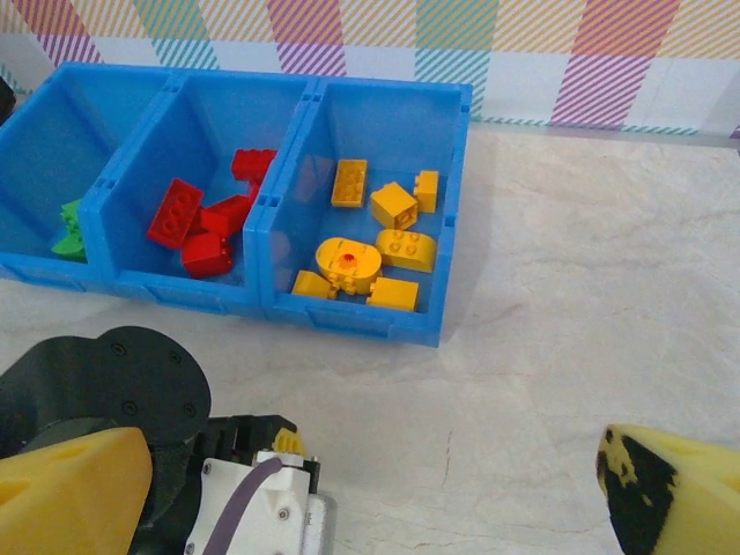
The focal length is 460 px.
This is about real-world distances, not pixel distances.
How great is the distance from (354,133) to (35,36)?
0.49 meters

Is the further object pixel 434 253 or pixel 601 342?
pixel 434 253

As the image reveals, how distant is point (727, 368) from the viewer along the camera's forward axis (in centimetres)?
38.4

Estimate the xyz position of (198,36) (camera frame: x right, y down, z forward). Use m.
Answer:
(-0.211, -0.308, 0.572)

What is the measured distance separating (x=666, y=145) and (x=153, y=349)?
0.59m

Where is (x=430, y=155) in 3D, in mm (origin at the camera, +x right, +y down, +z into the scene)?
(72, -134, 493)

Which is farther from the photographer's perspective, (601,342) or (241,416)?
(601,342)

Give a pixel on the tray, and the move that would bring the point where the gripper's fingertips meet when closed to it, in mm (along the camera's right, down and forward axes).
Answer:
(382,318), offset (13, -3, 278)

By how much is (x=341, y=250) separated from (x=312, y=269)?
4.2 centimetres

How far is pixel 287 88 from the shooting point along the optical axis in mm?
465

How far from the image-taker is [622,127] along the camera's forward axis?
0.57m

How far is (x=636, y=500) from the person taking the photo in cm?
8.1

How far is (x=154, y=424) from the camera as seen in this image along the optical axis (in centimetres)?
17.7

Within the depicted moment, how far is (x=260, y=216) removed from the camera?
364 mm

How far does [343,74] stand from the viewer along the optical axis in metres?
0.58

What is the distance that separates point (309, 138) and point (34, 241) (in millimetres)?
332

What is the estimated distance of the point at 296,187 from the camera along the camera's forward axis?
0.40 meters

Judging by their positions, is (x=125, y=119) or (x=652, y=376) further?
(x=125, y=119)
